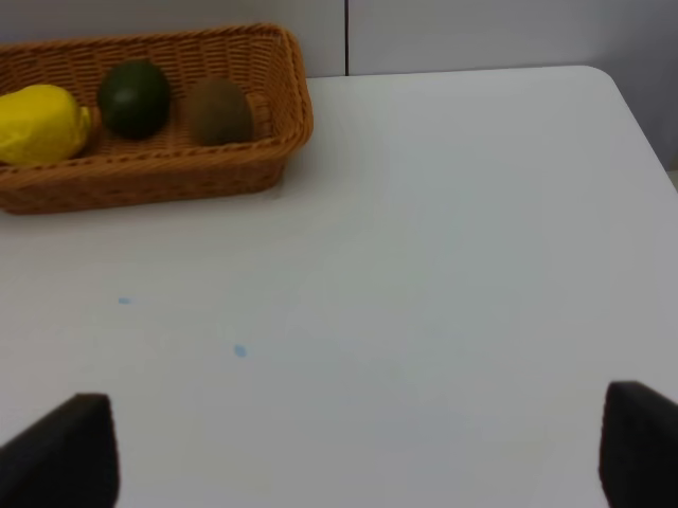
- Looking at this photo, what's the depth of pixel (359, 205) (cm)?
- Pixel (359, 205) sits about 55.0 cm away.
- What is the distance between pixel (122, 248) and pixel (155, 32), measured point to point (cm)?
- My estimate is 23.9 cm.
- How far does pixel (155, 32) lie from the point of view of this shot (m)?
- 0.627 m from the camera.
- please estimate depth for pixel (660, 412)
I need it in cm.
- The camera is 10.2 cm from pixel (660, 412).
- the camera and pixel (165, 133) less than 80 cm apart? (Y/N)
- Y.
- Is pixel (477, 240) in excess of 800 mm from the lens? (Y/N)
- N.
